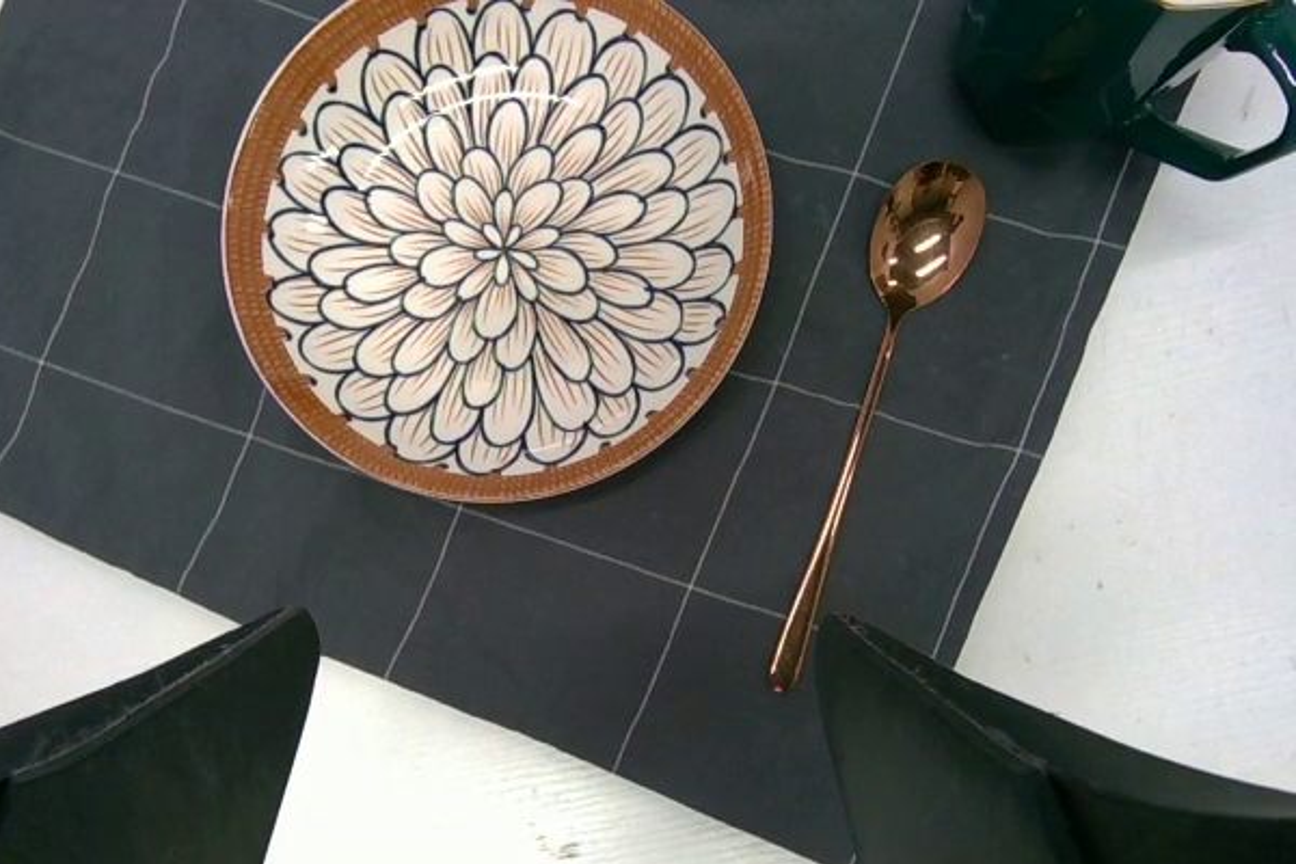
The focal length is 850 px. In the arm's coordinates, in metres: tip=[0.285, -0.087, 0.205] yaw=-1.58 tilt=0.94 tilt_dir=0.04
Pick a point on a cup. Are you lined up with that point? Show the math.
Cup: pixel (1124, 76)
Going straight down, the gripper lands at: (613, 602)
Offset right in the picture ≈ 0.163 m
Offset up in the picture ≈ 0.167 m
Picture right, in the arm's axes = (cos(yaw), sin(yaw)) = (cos(-1.58), sin(-1.58)) = (-0.009, -1.000)
Picture up, in the arm's axes = (-sin(yaw), cos(yaw)) = (1.000, -0.009)
Move = offset right · picture right + offset up · picture up = 0.163 · (-0.009, -1.000) + 0.167 · (1.000, -0.009) = (0.166, -0.165) m
Goal = tip + move = (0.285, -0.087) + (0.166, -0.165) = (0.451, -0.252) m
Length of the move = √(0.166² + (-0.165)²) = 0.234 m
Lined up (within 0.02 m)? 0.234 ≥ 0.02, so no
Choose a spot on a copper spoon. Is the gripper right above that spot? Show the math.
Copper spoon: pixel (865, 411)
Going straight down, the gripper lands at: (613, 602)
Offset right in the picture ≈ 0.097 m
Offset up in the picture ≈ 0.074 m
Picture right, in the arm's axes = (cos(yaw), sin(yaw)) = (cos(-1.58), sin(-1.58)) = (-0.009, -1.000)
Picture up, in the arm's axes = (-sin(yaw), cos(yaw)) = (1.000, -0.009)
Move = offset right · picture right + offset up · picture up = 0.097 · (-0.009, -1.000) + 0.074 · (1.000, -0.009) = (0.073, -0.098) m
Goal = tip + move = (0.285, -0.087) + (0.073, -0.098) = (0.358, -0.185) m
Length of the move = √(0.073² + (-0.098)²) = 0.122 m
Lined up (within 0.02 m)? 0.122 ≥ 0.02, so no
